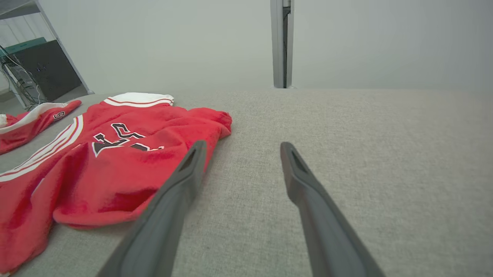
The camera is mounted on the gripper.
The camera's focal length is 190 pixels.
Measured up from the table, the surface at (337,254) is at 9 cm.
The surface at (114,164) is 5 cm above the table.
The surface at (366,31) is 4 cm above the table.
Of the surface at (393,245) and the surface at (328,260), the surface at (328,260) is higher.
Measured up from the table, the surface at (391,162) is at 0 cm.
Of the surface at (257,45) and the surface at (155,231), the surface at (257,45) is lower.
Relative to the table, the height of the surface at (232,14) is 11 cm.
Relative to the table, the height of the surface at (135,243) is 10 cm.
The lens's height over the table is 16 cm.
